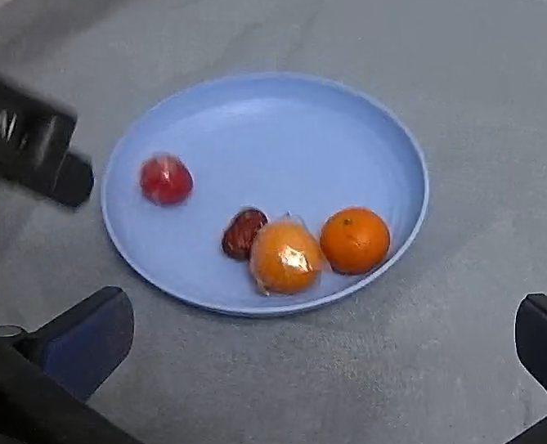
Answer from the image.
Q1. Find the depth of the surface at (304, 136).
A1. Close to 41.5 centimetres.

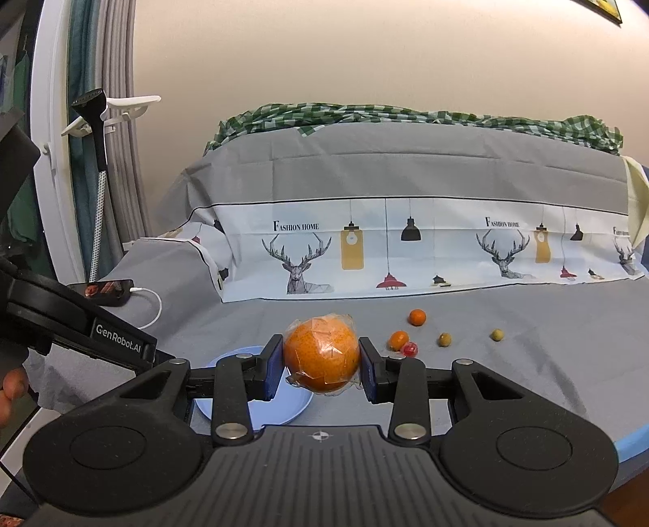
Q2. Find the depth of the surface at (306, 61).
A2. Close to 84.5 centimetres.

